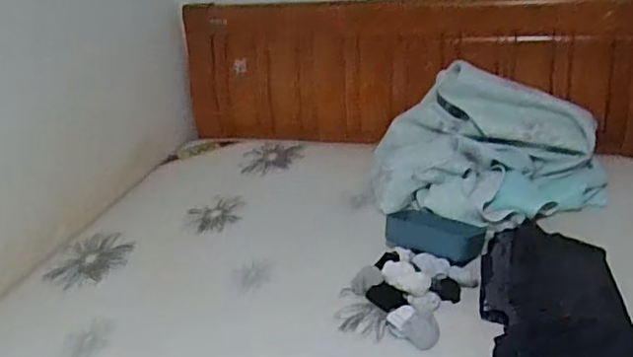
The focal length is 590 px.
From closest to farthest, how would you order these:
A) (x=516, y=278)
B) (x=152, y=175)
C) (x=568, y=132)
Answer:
(x=516, y=278) < (x=568, y=132) < (x=152, y=175)

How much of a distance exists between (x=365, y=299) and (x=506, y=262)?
358 millimetres

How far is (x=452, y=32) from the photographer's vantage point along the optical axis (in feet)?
6.643

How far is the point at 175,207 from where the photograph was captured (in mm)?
1958

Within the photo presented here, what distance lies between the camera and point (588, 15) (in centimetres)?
183.9

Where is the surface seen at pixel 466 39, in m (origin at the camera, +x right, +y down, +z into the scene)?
(0.513, -0.473, 2.027)

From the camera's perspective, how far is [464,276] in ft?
4.912

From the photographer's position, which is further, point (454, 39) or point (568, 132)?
point (454, 39)

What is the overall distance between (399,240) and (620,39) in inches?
36.61

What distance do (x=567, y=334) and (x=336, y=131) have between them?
3.987 ft

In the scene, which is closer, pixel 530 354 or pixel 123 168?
pixel 530 354

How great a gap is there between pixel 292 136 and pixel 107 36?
2.505ft

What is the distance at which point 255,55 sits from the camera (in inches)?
88.93

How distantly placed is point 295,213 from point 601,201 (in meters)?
0.901

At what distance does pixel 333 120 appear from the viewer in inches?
88.20

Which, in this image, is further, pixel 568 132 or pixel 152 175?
pixel 152 175

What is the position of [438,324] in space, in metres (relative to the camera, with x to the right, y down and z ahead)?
(0.285, 0.342, 1.388)

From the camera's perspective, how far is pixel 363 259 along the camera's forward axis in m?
1.611

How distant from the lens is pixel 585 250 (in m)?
1.446

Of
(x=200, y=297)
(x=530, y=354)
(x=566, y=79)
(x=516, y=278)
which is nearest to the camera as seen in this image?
(x=530, y=354)

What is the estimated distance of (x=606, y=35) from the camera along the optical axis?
183.9 centimetres

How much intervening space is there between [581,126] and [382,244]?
2.404 ft

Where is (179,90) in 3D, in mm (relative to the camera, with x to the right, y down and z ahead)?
(-542, -350, 2357)
